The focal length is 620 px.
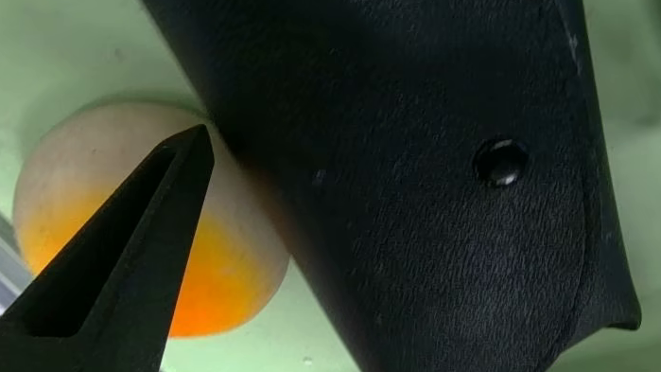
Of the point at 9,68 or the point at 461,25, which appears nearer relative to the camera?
the point at 461,25

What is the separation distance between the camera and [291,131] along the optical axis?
109mm

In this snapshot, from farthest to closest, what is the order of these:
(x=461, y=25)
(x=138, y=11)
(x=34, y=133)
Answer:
(x=34, y=133), (x=138, y=11), (x=461, y=25)

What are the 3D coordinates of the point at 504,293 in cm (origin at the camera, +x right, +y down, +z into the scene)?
(3.6, 2.3, 12.5)

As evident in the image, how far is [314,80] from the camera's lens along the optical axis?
10.2cm

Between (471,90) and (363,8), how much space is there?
2.2 cm

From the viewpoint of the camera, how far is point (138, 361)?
0.089m

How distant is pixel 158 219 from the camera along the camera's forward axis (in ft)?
0.320

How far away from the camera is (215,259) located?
0.147 m

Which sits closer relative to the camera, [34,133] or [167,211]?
[167,211]

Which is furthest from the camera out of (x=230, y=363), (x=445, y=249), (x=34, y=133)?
(x=230, y=363)

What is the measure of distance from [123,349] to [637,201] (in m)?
0.120

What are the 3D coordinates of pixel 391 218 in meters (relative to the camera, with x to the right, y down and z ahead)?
(0.012, 0.006, 0.115)

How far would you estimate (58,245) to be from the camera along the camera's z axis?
14.7 centimetres

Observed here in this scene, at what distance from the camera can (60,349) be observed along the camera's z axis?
0.244ft

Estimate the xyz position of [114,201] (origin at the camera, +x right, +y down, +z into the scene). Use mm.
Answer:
(-33, 2, 99)

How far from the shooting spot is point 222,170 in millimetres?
144

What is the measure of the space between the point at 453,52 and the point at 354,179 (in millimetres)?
29

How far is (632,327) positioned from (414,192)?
3.34 inches

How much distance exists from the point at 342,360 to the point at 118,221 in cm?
12.8

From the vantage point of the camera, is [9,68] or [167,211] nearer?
[167,211]

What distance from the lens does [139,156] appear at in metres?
0.140

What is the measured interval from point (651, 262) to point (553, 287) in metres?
0.049
